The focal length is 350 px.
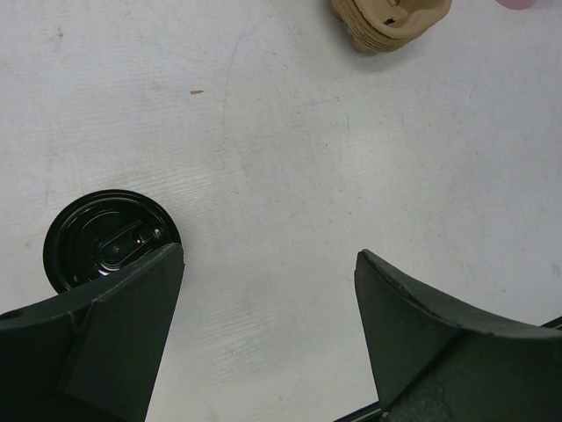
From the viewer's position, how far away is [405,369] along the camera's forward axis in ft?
0.289

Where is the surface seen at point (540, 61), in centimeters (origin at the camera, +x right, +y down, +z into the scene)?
(34.0, -19.9, 44.4)

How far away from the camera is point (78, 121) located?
0.296 metres

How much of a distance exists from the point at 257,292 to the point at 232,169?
0.391ft

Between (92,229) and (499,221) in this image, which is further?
(499,221)

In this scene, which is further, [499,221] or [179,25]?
[499,221]

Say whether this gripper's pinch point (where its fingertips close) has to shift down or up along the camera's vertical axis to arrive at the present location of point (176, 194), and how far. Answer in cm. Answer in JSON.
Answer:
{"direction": "up", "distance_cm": 3.6}

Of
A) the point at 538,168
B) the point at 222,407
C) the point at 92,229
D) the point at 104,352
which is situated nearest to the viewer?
the point at 104,352

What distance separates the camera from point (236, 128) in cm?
33.3

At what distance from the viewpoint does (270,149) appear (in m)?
0.341

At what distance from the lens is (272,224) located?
1.102 feet

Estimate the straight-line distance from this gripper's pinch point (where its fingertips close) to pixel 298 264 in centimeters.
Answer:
19.4

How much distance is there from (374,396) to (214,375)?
6.55 inches

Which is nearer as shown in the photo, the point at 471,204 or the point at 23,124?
the point at 23,124

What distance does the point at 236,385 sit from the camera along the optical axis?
31.7 cm

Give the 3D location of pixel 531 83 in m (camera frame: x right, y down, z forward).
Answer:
(0.324, -0.169, 0.438)

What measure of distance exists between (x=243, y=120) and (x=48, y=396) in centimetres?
29.7

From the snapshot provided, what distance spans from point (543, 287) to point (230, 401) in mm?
393

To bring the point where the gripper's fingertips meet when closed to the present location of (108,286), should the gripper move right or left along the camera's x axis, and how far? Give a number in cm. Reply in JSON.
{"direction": "left", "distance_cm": 4.3}

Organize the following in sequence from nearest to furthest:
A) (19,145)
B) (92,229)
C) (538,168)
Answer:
(92,229) < (19,145) < (538,168)

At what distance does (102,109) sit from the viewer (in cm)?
30.2

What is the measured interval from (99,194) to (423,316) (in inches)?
9.02

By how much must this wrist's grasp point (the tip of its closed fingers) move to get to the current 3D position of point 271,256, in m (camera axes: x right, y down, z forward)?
(-0.002, 0.022, 0.184)

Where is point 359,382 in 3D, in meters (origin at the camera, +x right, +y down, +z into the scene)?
(0.082, 0.170, 0.348)

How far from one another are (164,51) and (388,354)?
1.061ft

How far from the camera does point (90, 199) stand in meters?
0.238

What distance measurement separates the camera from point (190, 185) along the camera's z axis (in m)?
0.318
